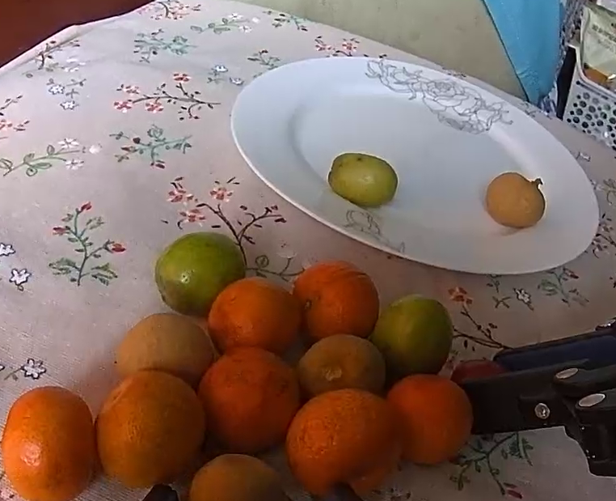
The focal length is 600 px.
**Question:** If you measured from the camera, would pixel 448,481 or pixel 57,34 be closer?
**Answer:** Between pixel 448,481 and pixel 57,34, the lens is nearest to pixel 448,481.

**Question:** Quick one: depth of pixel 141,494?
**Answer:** Pixel 141,494 appears at a camera distance of 15.8 centimeters.

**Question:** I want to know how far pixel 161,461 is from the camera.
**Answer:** The camera's distance to pixel 161,461 comes out to 14.7 centimeters.

